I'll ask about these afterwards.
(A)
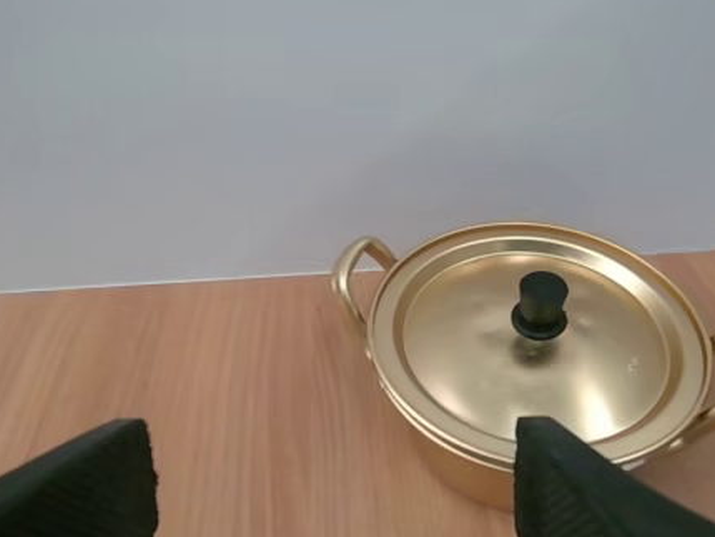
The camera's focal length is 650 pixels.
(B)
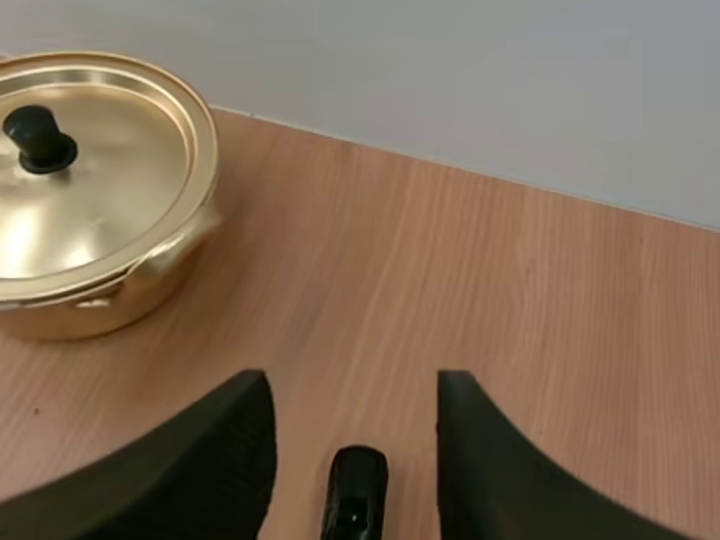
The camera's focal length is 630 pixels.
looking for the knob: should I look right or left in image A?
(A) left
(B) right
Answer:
B
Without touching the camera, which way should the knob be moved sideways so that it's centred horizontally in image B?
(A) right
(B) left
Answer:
A
